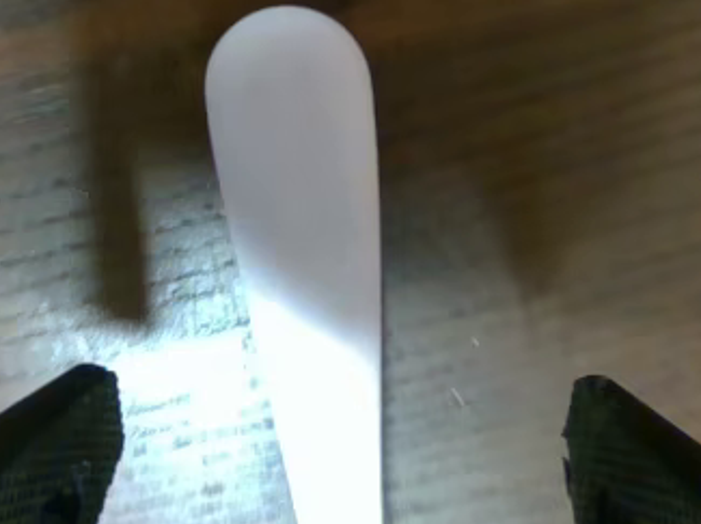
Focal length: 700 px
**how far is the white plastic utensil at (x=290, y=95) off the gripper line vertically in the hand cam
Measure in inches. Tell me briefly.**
A correction of 1.6 inches up.

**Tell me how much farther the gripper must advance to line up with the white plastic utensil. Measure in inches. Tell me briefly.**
The white plastic utensil: 0.9 inches.

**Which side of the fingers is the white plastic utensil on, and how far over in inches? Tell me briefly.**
Roughly 0.3 inches left.

